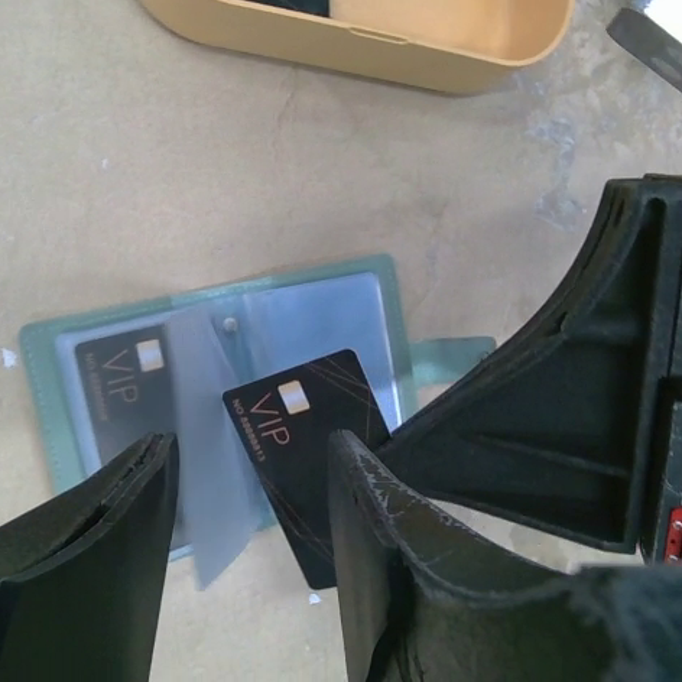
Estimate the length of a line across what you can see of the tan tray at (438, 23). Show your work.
True size ≈ 15.4 cm
Edges: (195, 41), (558, 41)
Size in pixels = 558 - 195 = 363 px
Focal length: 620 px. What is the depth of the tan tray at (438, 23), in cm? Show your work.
Depth = focal length × true size / size in pixels = 620 × 15.4 / 363 = 26.3 cm
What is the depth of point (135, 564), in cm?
10.0
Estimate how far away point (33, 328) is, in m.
0.229
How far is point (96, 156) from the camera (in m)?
0.236
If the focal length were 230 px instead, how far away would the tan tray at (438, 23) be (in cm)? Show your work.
Depth = focal length × true size / size in pixels = 230 × 15.4 / 363 = 9.8 cm
